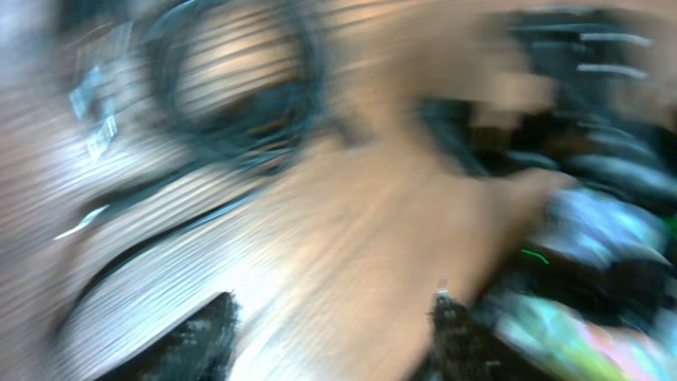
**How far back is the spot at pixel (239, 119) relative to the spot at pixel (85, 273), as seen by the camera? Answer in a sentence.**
Along the optical axis, the spot at pixel (239, 119) lies beyond the spot at pixel (85, 273) by 0.034 m.

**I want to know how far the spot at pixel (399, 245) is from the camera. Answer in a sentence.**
The range from the camera to the spot at pixel (399, 245) is 0.295 m.

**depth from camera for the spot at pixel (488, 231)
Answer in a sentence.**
The spot at pixel (488, 231) lies at roughly 0.404 m from the camera.

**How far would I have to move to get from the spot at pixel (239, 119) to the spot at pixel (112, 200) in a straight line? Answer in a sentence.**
As the crow flies, the spot at pixel (239, 119) to the spot at pixel (112, 200) is 0.071 m.

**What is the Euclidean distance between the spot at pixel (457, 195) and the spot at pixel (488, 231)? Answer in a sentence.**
In the real scene, the spot at pixel (457, 195) and the spot at pixel (488, 231) are separated by 0.093 m, point to point.

